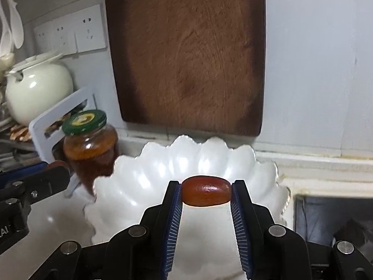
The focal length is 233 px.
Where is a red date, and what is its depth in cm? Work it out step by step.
Pixel: (205, 190)
Edges: (206, 175), (206, 207)
Span in the image = 207 − 175 = 32 px
Physical span ≈ 1.7 cm
Depth = focal length × physical span ÷ span in the image = 233 × 1.7 ÷ 32 = 12.4 cm
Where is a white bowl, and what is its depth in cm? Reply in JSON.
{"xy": [135, 185], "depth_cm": 37.6}
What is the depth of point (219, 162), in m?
0.409
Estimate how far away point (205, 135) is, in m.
0.433
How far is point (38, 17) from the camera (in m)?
0.425
